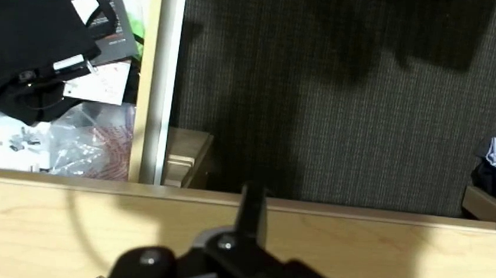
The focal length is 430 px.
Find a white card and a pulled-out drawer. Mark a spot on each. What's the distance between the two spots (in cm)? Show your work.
White card: pixel (101, 84), depth: about 47.8 cm
Pulled-out drawer: pixel (150, 63), depth: about 46.0 cm
Difference across the image: about 6.4 cm
Depth difference = 47.8 - 46.0 = 1.8 cm
Total distance = sqrt(difference across the image^2 + depth difference^2) = sqrt(6.4^2 + 1.8^2) = 6.6 cm
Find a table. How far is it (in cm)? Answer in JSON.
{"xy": [332, 245], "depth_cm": 39.0}
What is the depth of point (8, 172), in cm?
36.0
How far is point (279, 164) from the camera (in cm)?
113.7
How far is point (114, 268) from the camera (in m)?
0.104
